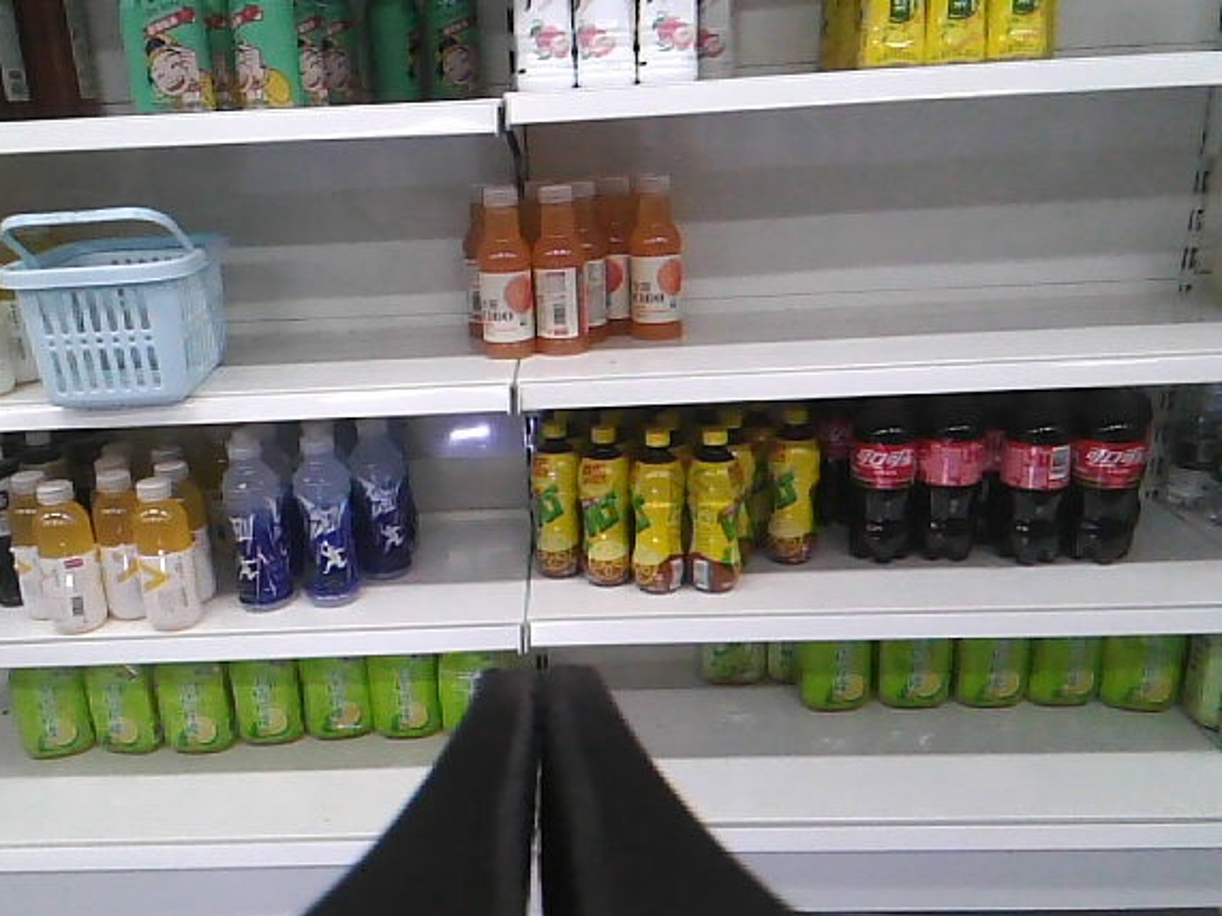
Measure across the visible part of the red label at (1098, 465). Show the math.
Physical span ≈ 8.4 cm
Edge pixels: (1073, 465), (1146, 465)
Span in pixels = 1146 − 1073 = 73 px
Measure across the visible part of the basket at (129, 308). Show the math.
Physical span ≈ 23.3 cm
Edge pixels: (20, 308), (221, 308)
Span in pixels = 221 − 20 = 201 px
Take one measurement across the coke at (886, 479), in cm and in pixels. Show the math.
Physical span ≈ 7.7 cm
Edge pixels: (850, 479), (914, 479)
Span in pixels = 914 − 850 = 64 px
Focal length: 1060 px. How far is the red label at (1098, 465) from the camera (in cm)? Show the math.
Distance = focal length × physical span / span in pixels = 1060 × 8.4 / 73 = 122.0 cm
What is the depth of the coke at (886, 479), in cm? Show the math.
Distance = focal length × physical span / span in pixels = 1060 × 7.7 / 64 = 127.5 cm
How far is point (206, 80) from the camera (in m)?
1.097
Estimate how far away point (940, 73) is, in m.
1.029
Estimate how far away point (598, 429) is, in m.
1.291
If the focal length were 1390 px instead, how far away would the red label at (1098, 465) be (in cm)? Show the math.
Distance = focal length × physical span / span in pixels = 1390 × 8.4 / 73 = 159.9 cm
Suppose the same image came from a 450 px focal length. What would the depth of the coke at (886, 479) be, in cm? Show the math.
Distance = focal length × physical span / span in pixels = 450 × 7.7 / 64 = 54.1 cm
